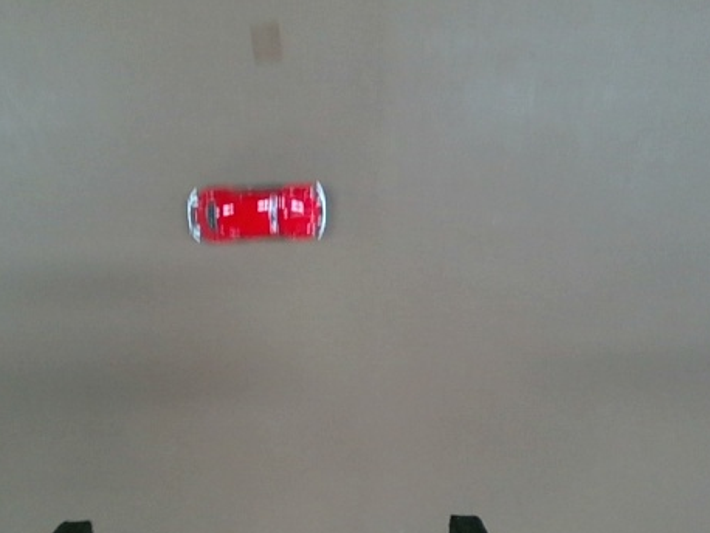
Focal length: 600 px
Say the depth of the red beetle toy @ [258, 213].

~50.4 cm

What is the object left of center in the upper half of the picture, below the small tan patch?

a toy car

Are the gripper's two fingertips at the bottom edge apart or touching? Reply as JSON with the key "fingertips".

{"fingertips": "apart"}

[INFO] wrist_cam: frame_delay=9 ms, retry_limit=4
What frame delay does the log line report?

9 ms

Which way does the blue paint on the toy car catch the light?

The toy car isn't blue; it is red.

